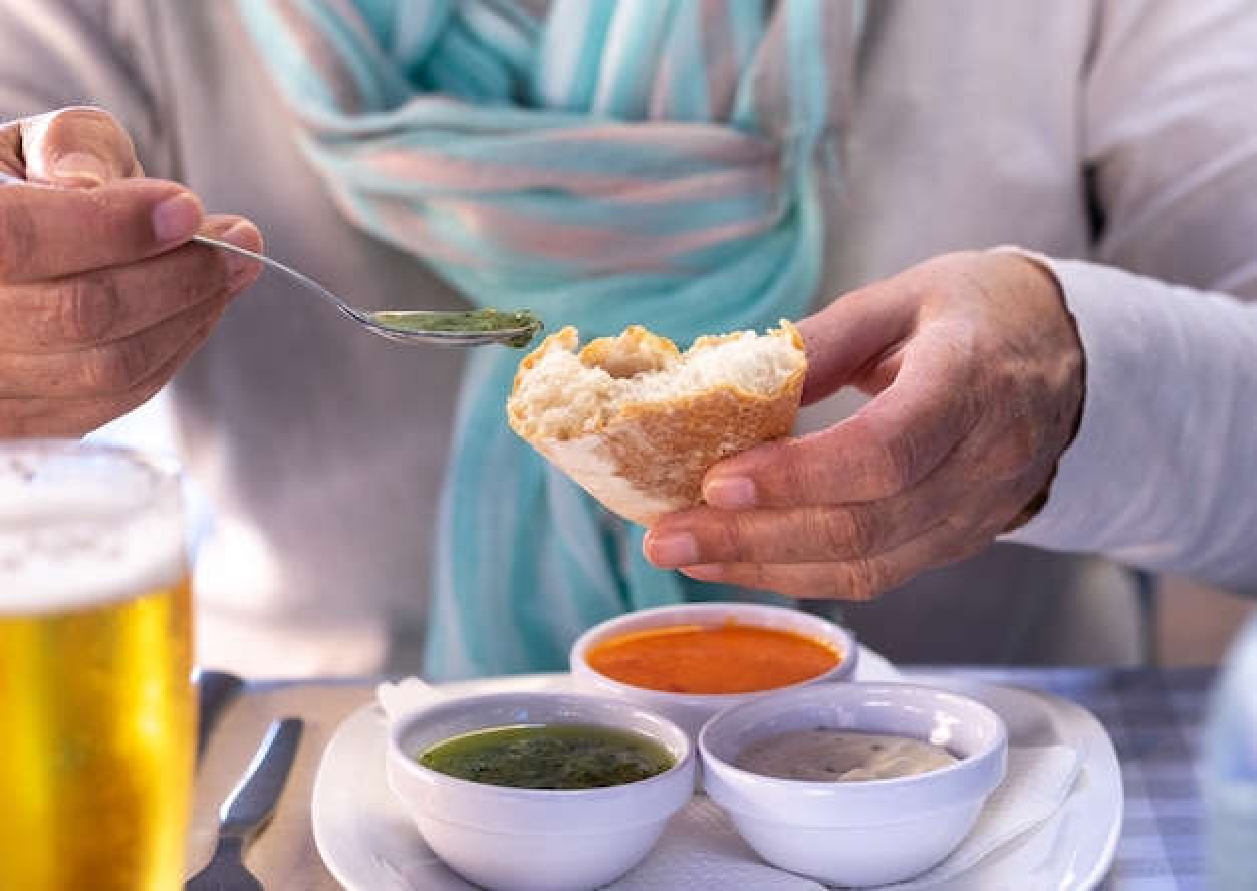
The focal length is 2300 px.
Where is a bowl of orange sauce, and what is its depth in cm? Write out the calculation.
Position in the image: (709, 657)
Endpoints: (571, 665), (858, 649)
Size in pixels = sqrt((858 - 571)**2 + (665 - 649)**2) = 287 px
Real size ~ 8.5 cm
Depth = focal length * real size / size in pixels = 2300 * 8.5 / 287 = 68.1 cm
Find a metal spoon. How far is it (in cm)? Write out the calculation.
Position in the image: (414, 320)
Endpoints: (193, 239), (527, 344)
Size in pixels = sqrt((527 - 193)**2 + (344 - 239)**2) = 350 px
Real size ~ 9.2 cm
Depth = focal length * real size / size in pixels = 2300 * 9.2 / 350 = 60.5 cm
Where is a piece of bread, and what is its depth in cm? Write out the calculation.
Position in the image: (655, 408)
Endpoints: (515, 428), (800, 388)
Size in pixels = sqrt((800 - 515)**2 + (428 - 388)**2) = 288 px
Real size ~ 7.6 cm
Depth = focal length * real size / size in pixels = 2300 * 7.6 / 288 = 60.7 cm
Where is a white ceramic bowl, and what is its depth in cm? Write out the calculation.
Position in the image: (860, 807)
Endpoints: (707, 791), (1004, 767)
Size in pixels = sqrt((1004 - 707)**2 + (791 - 767)**2) = 298 px
Real size ~ 7.4 cm
Depth = focal length * real size / size in pixels = 2300 * 7.4 / 298 = 57.1 cm
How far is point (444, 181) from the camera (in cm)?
84.1
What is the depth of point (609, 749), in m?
0.600
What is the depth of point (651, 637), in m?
0.696
